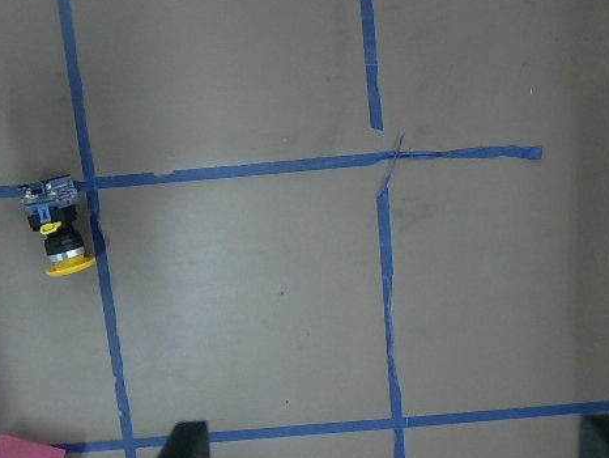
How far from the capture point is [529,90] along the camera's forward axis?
0.485 metres

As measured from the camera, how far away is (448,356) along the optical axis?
0.530m

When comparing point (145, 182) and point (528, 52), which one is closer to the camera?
point (528, 52)

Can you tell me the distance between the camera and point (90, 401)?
0.560 m

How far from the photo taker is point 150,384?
552 millimetres

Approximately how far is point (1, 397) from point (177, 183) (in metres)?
0.254

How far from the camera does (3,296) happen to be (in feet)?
1.797

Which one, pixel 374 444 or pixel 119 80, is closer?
pixel 119 80

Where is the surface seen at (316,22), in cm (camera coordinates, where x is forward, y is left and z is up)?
(48.7, -1.0, 16.7)

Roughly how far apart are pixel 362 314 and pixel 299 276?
2.52 inches

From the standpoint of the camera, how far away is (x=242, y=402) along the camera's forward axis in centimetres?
54.9

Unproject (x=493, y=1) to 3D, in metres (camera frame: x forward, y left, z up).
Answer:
(0.474, -0.151, 0.182)

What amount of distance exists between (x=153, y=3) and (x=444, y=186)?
0.281 m

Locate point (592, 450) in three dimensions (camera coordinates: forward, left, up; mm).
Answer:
(134, -65, -50)

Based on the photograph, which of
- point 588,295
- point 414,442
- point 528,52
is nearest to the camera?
point 528,52

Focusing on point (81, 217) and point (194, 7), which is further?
point (81, 217)

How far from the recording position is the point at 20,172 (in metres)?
0.526

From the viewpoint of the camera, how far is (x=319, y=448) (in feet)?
1.811

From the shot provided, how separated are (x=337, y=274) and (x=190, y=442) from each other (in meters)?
0.391

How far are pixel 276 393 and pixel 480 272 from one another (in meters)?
0.208

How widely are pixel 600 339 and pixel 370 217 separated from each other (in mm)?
230

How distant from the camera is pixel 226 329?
1.767 ft

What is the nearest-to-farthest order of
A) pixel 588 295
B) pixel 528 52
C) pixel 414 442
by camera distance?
pixel 528 52 < pixel 588 295 < pixel 414 442
